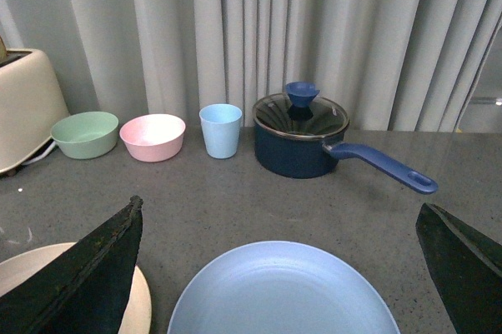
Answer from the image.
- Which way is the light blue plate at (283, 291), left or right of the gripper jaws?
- Right, judging by the image.
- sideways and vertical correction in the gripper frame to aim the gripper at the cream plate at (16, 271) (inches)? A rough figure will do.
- To line the gripper up with the cream plate at (16, 271) in its own frame, it should move 11 inches left and 10 inches down.
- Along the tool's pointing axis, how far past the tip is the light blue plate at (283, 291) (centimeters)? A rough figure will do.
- The light blue plate at (283, 291) is 16 centimeters ahead.
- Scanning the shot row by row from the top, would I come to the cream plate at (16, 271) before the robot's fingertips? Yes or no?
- No.
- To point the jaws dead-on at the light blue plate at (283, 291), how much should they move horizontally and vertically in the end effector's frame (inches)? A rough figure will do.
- To center the light blue plate at (283, 291) on the tool axis, the gripper moves 1 inch right and 10 inches down.
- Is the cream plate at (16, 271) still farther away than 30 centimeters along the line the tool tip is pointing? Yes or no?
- no
